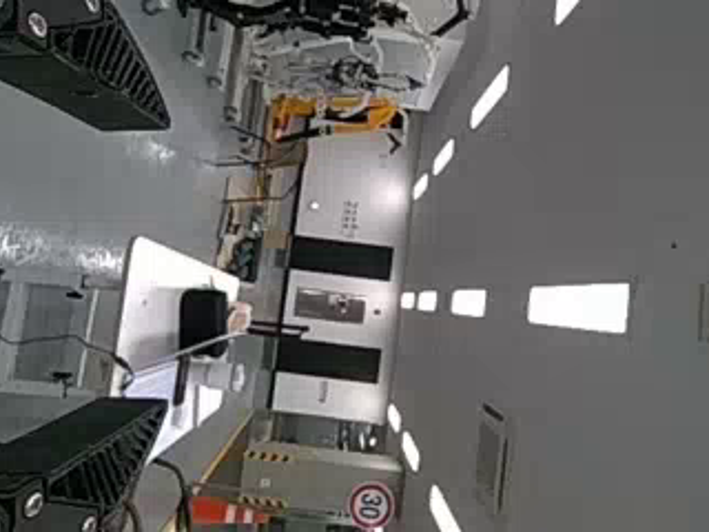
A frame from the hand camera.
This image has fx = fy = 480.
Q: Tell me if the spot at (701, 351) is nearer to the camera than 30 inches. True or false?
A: false
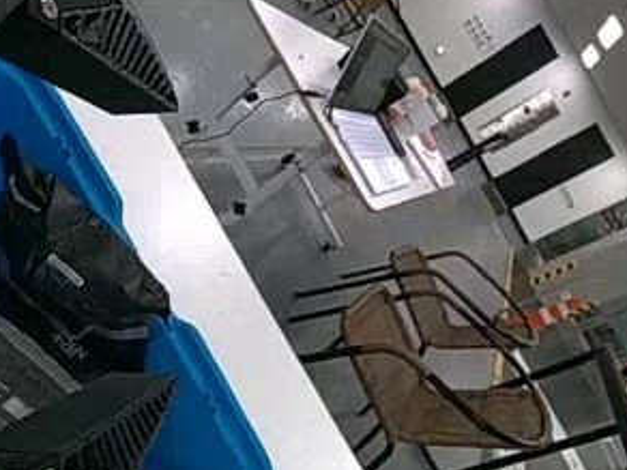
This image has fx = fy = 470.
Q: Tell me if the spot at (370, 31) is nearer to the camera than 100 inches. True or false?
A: true
